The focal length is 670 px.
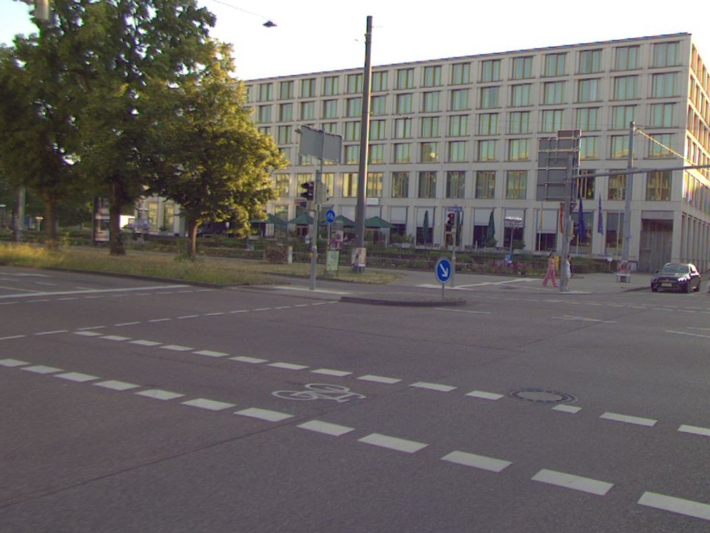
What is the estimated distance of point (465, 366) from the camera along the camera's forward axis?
27.3ft

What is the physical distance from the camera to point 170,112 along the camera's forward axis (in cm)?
3313

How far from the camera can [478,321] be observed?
1347 cm

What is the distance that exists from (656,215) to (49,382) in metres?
65.8

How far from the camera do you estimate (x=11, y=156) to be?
42350mm

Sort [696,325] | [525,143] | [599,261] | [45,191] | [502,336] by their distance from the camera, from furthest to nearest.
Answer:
[525,143] → [599,261] → [45,191] → [696,325] → [502,336]

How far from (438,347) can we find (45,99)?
139ft

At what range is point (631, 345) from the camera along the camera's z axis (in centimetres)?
1069

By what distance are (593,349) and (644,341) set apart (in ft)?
5.03

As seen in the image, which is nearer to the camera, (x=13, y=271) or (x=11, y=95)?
(x=13, y=271)

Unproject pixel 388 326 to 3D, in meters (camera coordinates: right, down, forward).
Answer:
(0.65, 1.06, 12.27)

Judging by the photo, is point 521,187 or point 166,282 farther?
point 521,187

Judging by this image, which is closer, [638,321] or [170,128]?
[638,321]

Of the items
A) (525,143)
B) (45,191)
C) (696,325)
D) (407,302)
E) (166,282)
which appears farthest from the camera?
(525,143)

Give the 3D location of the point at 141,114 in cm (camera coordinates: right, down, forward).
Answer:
(-1044, -723, 3438)

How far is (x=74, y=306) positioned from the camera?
14626 millimetres

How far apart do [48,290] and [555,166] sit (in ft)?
72.3

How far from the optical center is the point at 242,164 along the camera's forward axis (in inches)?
1311

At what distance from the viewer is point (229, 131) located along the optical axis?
34.2 m

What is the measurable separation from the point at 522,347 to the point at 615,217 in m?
61.5

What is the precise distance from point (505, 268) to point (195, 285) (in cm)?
2177

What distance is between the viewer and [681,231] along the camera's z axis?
205 ft

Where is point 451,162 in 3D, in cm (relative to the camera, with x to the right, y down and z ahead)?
(1134, -1166, 7727)
